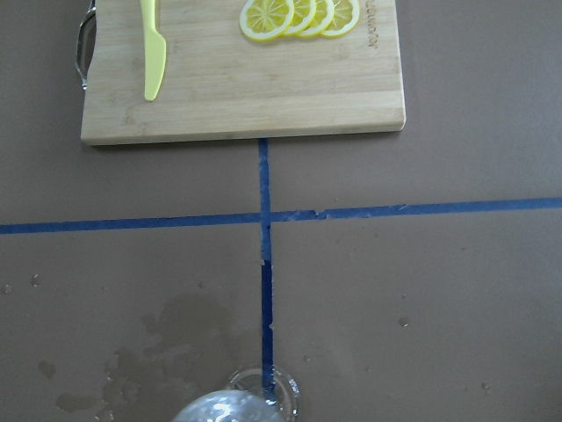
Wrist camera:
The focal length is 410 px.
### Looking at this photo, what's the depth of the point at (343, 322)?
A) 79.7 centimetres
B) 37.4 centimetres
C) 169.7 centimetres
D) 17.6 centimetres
B

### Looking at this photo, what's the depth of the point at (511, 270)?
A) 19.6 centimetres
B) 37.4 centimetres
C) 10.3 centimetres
B

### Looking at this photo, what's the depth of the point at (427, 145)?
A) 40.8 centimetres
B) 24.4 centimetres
A

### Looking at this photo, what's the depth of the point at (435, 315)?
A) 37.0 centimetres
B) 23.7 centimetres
A

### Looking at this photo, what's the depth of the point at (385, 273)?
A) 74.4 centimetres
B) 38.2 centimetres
B

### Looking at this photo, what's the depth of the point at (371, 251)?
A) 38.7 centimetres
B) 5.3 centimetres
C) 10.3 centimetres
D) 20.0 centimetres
A

